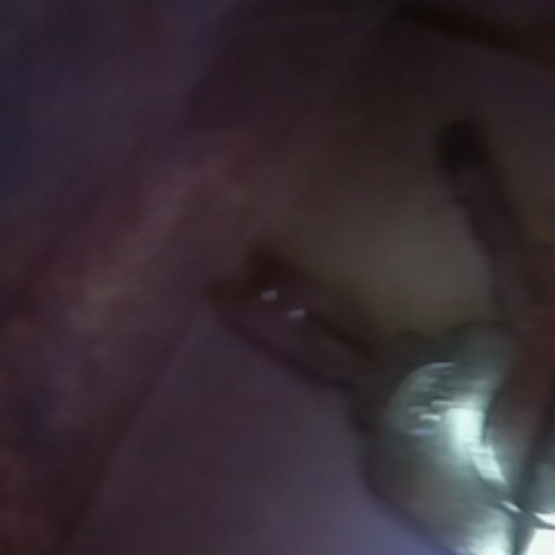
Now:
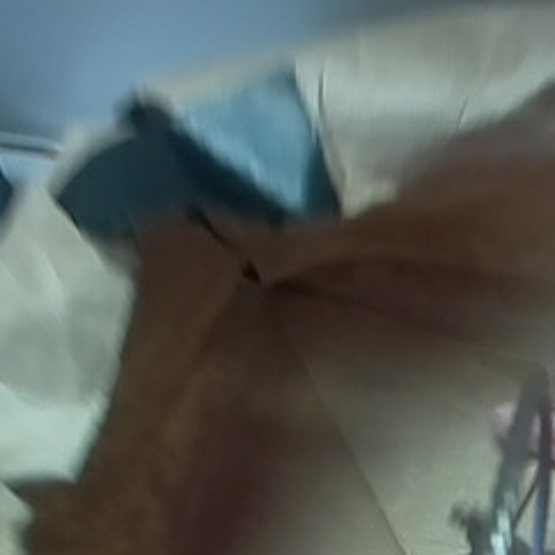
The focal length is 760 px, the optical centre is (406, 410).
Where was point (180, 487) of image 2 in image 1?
[95, 436]
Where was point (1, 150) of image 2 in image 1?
out of view
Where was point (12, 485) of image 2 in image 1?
moved
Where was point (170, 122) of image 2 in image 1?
out of view
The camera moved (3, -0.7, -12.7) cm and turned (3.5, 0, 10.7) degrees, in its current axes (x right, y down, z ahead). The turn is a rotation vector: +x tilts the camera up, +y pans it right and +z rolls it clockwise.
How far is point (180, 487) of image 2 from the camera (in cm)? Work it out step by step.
Match in image 1: (95, 436)
Lens distortion: small
Without the rotation = (95, 436) rotated by (-3.5, 0, -10.7) degrees = (108, 540)
Parallax in x = 108 − 180 = -72 px
Pixels from centre = 108 − 406 = -298 px
Depth = (focal length × move right − pixels from centre × move ahead) ÷ parallax = (760 × 3 − (-298) × (-12.7)) ÷ (-72) = (2280 − 3784.6) ÷ (-72) = -1504.6 ÷ (-72) = 20.9 cm
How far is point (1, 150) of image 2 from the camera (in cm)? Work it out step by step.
Match in image 1: out of view, so can't triangulate
Depth by eye ≈ 27.1 cm
